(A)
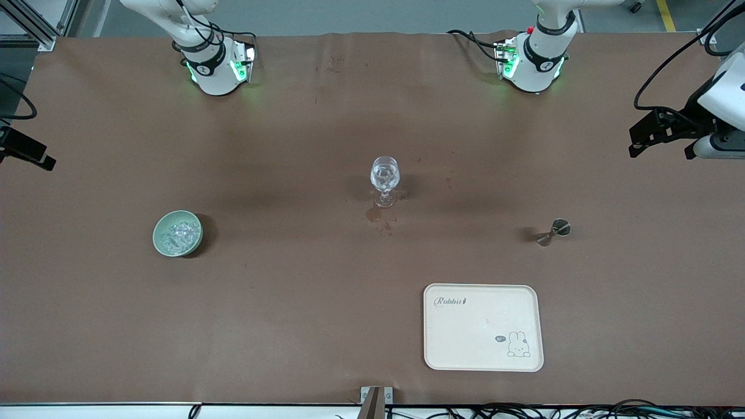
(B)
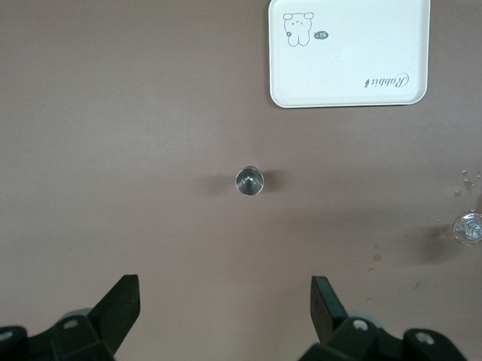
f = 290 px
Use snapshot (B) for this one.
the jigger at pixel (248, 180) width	5.8 cm
